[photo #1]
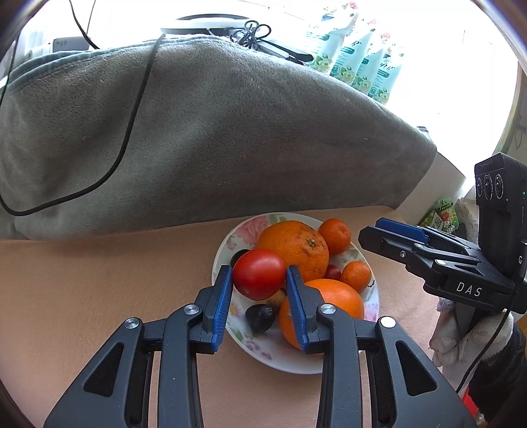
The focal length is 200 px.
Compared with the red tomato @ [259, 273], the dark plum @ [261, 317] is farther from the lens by 3.8 cm.
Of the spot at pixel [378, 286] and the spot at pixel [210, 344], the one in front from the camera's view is the spot at pixel [210, 344].
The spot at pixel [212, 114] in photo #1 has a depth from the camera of 13.1 cm.
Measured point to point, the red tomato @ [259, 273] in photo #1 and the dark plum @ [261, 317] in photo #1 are 6.1 cm apart.
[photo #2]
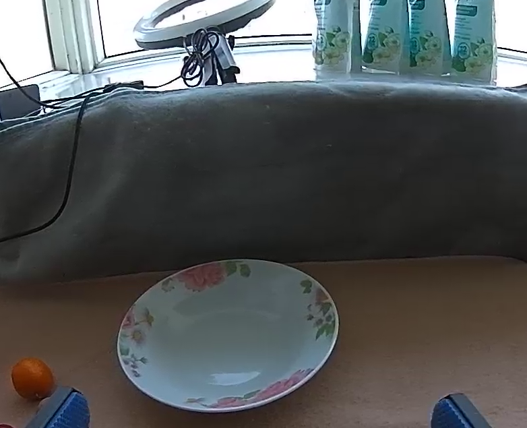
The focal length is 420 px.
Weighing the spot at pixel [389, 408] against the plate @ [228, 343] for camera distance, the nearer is the spot at pixel [389, 408].
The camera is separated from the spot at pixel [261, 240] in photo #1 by 18.9 cm.
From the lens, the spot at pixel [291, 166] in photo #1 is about 20.1 cm away.
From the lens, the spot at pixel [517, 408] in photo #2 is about 24.6 cm away.
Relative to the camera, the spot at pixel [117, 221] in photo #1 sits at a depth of 15.5 cm.
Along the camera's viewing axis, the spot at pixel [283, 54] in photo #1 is 15.7 cm out.
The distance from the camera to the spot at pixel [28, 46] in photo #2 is 89.3 cm.
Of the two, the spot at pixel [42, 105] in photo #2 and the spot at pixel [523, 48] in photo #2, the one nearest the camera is the spot at pixel [42, 105] in photo #2.
